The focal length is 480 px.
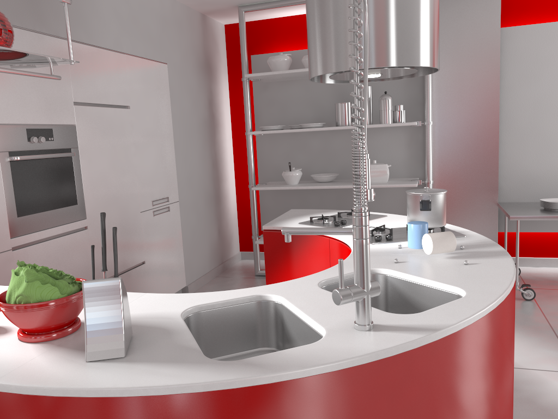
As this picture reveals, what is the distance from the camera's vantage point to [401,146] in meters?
4.58

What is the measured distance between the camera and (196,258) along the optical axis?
4.56 m

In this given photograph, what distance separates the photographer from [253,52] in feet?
17.0

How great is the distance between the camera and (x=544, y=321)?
11.1 ft

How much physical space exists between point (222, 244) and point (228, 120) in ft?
4.48

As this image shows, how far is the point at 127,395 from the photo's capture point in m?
1.00

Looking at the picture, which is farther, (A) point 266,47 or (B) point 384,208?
(A) point 266,47

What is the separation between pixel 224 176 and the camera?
204 inches

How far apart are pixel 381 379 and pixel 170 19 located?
3811mm

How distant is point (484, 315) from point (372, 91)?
357cm

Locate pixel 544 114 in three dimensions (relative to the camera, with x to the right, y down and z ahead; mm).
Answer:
(2302, -819, 4187)

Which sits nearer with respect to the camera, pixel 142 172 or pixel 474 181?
pixel 142 172

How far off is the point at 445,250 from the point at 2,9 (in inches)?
97.5

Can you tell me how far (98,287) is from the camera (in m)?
1.15

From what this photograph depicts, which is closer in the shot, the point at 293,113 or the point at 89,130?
the point at 89,130

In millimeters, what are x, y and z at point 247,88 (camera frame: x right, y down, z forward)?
(-298, -1147, 4592)

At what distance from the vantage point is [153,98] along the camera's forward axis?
3864 millimetres

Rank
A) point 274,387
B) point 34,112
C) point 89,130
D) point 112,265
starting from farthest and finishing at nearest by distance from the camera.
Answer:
point 112,265, point 89,130, point 34,112, point 274,387

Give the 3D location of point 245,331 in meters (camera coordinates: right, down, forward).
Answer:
(-0.11, 0.39, 1.54)

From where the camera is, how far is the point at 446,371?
1.22 meters

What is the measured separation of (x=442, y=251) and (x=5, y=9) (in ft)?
8.11

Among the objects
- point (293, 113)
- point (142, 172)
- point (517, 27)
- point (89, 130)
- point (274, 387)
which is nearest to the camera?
point (274, 387)

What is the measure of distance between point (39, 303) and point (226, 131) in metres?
4.20
